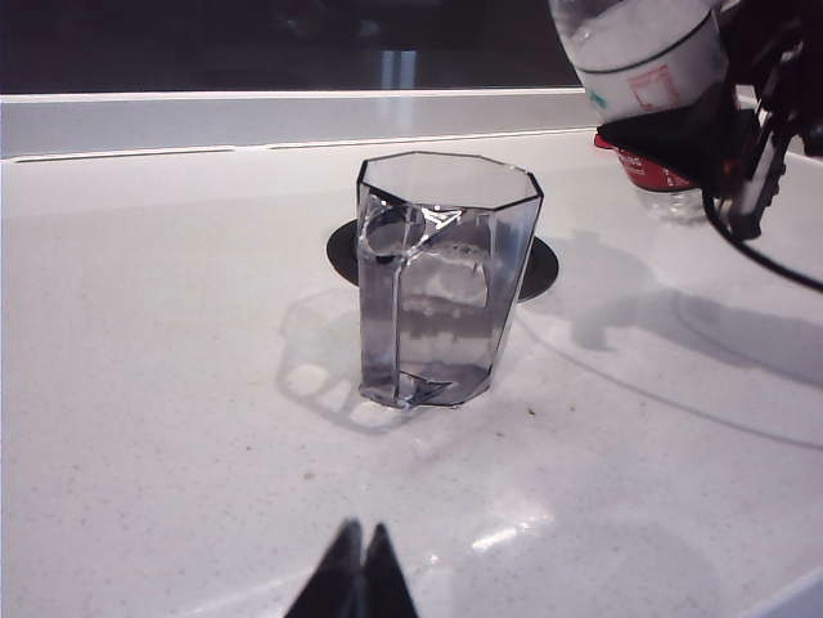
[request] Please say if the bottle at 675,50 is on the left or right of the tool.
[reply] right
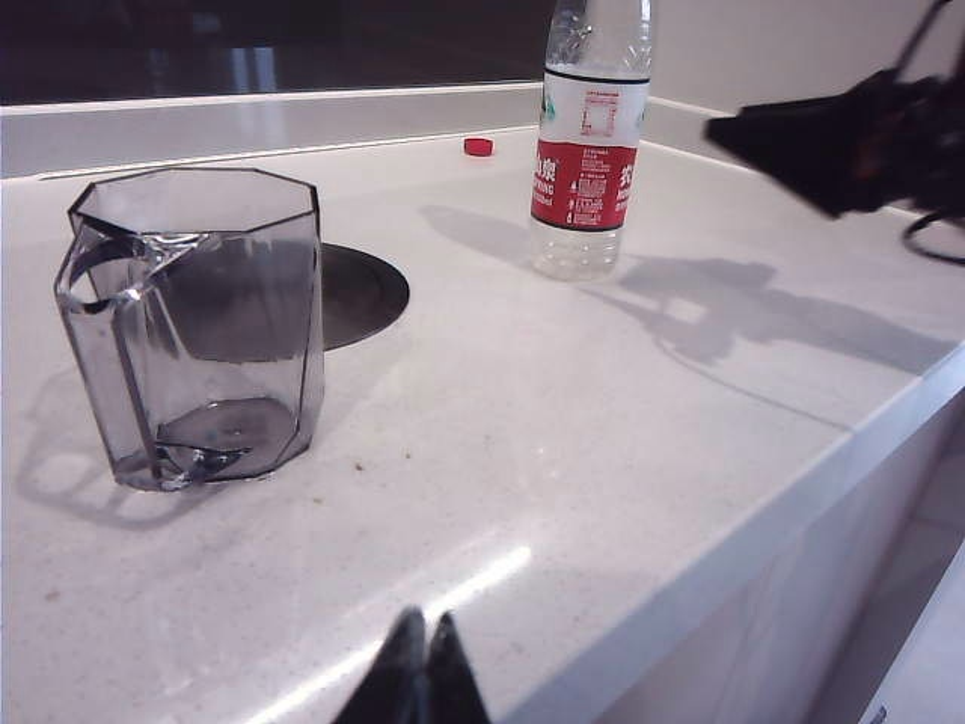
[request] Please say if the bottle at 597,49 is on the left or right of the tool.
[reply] right
